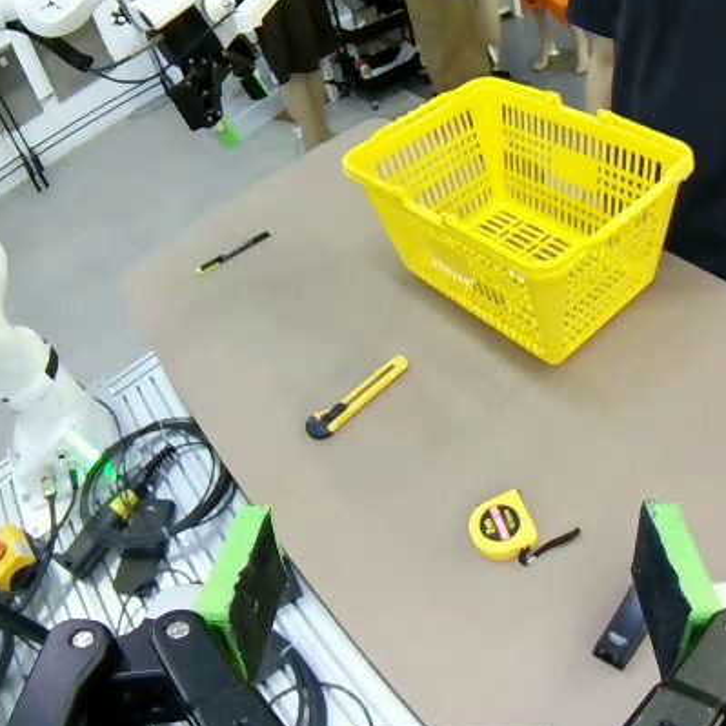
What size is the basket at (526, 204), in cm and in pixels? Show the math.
Physical size ≈ 36.9 cm
Opposite edges: (409, 115), (652, 279)
Size in pixels = sqrt((652 - 409)^2 + (279 - 115)^2) = 293 px
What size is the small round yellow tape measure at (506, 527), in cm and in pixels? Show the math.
Physical size ≈ 5.8 cm
Opposite edges: (474, 543), (529, 516)
Size in pixels = sqrt((529 - 474)^2 + (543 - 516)^2) = 61 px
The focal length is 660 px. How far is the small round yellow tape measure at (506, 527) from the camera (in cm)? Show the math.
Depth = focal length * physical size / size in pixels = 660 * 5.8 / 61 = 62.8 cm
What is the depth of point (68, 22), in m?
0.562
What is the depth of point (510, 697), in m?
0.503
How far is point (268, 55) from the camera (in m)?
2.275
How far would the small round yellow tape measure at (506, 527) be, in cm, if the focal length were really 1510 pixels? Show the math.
Depth = focal length * physical size / size in pixels = 1510 * 5.8 / 61 = 143.6 cm
